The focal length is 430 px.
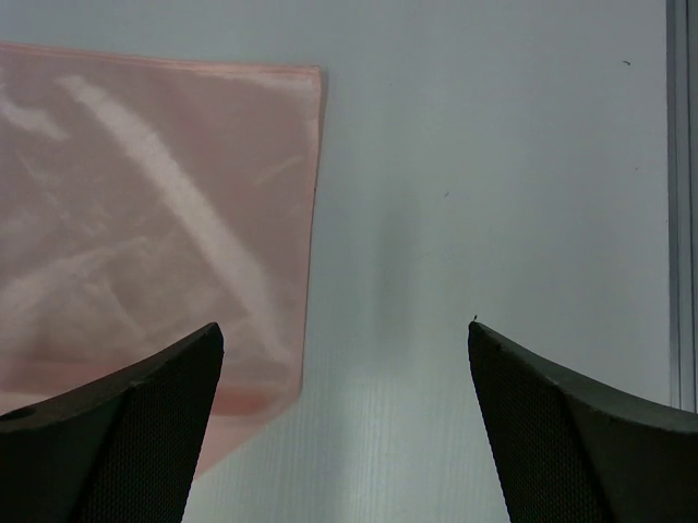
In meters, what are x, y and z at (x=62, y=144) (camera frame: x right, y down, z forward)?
(-0.215, -0.090, 0.320)

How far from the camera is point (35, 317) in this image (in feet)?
1.000

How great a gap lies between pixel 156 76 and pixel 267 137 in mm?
100

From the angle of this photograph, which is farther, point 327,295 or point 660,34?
point 660,34

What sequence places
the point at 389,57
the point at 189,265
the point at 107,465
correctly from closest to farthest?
the point at 107,465 → the point at 189,265 → the point at 389,57

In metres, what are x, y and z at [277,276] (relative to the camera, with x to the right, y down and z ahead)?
(-0.051, 0.010, 0.316)

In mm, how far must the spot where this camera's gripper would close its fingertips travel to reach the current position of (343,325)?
167

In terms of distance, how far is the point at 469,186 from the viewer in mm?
331

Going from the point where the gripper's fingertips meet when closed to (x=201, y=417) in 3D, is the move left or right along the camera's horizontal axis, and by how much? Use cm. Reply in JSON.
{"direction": "left", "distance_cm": 4.1}

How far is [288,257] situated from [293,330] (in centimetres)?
5.4

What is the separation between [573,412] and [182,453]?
0.310ft

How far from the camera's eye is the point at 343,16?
13.49 inches

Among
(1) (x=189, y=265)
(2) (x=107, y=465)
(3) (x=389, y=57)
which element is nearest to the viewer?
(2) (x=107, y=465)

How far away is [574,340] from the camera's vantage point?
12.63 inches

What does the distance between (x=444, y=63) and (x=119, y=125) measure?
0.259 meters

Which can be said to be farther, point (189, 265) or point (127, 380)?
point (189, 265)

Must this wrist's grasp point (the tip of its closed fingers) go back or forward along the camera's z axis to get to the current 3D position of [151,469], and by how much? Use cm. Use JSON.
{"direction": "back", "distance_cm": 5.5}

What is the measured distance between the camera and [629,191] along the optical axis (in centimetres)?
33.7

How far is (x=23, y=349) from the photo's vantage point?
0.302 meters

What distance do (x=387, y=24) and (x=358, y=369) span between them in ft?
0.902

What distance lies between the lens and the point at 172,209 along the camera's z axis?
0.318 meters

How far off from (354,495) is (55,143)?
1.123ft

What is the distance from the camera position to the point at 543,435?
91 millimetres

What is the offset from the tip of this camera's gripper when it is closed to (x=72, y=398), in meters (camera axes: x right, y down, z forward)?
(-0.052, 0.006, -0.065)

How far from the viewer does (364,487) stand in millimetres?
302

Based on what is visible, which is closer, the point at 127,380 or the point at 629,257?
the point at 127,380

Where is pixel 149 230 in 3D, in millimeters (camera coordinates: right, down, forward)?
(-146, -24, 316)
